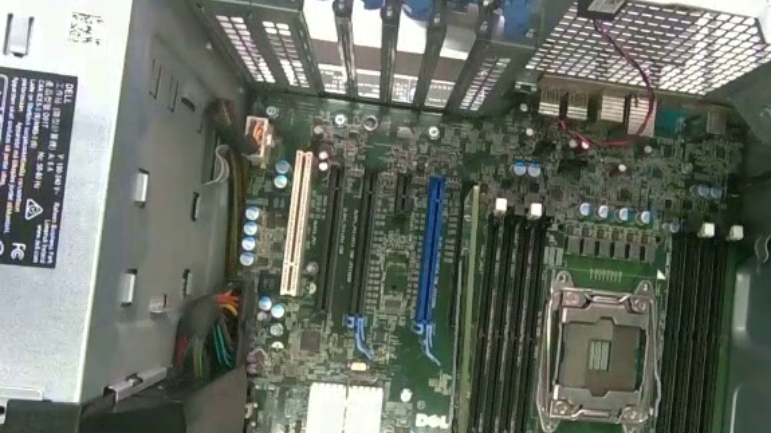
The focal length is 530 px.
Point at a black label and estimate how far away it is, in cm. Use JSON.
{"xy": [34, 165], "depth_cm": 17.2}
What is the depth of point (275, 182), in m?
0.316
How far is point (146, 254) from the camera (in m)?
0.212
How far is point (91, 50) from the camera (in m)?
0.176
